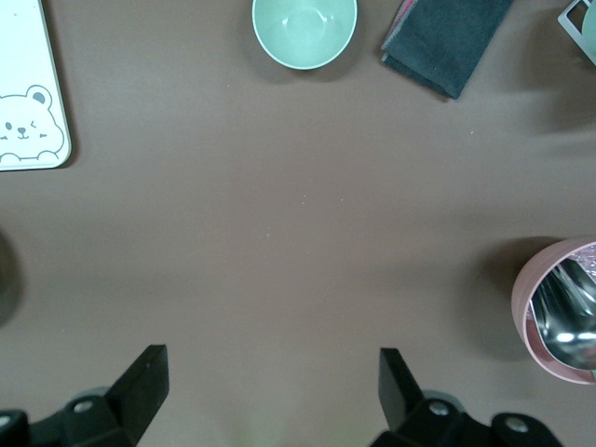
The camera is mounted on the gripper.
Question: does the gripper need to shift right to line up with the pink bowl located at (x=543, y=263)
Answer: yep

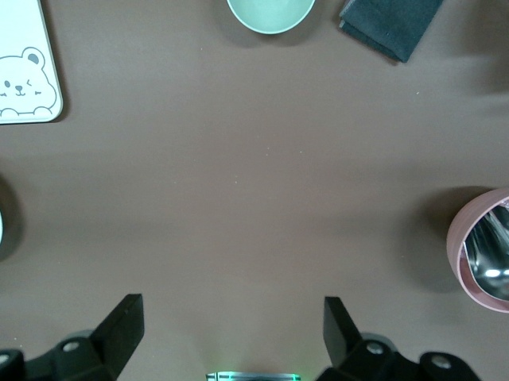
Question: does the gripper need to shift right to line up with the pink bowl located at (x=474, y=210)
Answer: yep

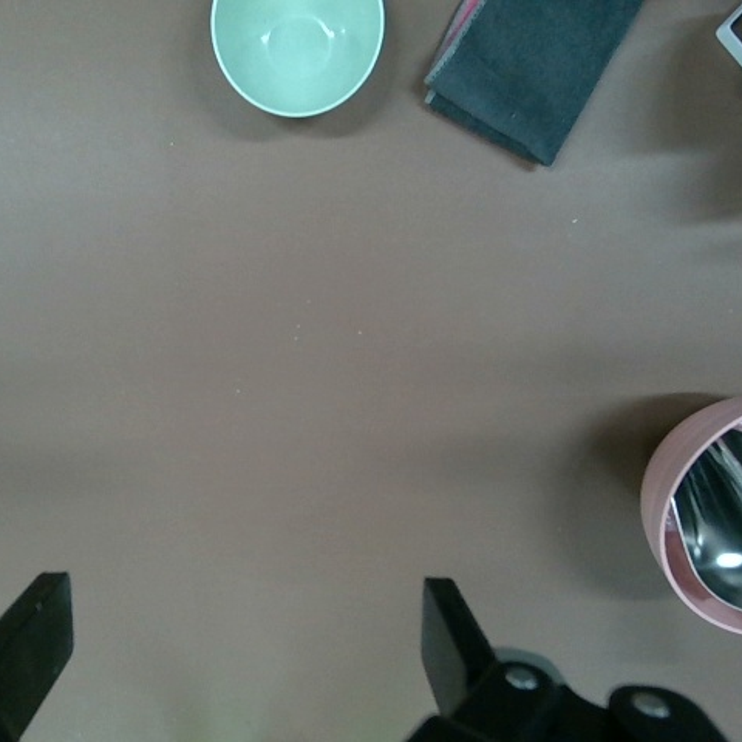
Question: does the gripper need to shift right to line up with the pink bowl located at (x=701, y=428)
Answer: yep

